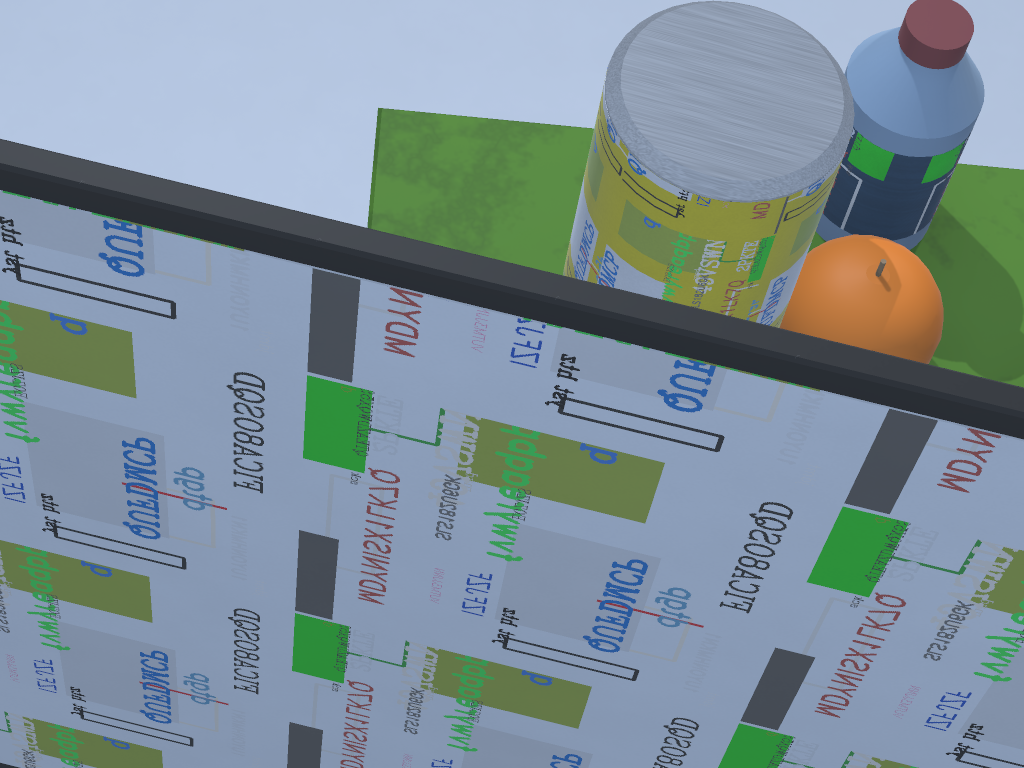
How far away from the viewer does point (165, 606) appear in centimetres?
67.4

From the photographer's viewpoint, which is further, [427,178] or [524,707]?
[427,178]

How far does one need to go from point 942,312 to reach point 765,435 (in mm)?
503

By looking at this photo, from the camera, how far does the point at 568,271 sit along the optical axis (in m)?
0.739

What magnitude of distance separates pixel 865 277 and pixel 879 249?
19mm

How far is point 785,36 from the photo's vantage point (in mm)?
678

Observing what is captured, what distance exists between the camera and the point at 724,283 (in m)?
0.687

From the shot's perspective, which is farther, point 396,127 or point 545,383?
point 396,127

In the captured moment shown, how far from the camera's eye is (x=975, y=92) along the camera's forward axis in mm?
1007

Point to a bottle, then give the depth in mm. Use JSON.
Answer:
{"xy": [905, 125], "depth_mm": 998}

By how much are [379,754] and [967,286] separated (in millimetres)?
460

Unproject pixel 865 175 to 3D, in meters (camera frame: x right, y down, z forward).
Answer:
(0.160, -0.094, 1.031)

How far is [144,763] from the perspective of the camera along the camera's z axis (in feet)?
2.575

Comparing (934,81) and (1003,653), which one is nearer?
(1003,653)

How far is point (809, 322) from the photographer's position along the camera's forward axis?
99.5 centimetres

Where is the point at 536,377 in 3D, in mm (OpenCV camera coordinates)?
(6, -2, 525)

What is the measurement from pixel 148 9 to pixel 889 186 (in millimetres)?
1381

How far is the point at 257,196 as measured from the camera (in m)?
2.170
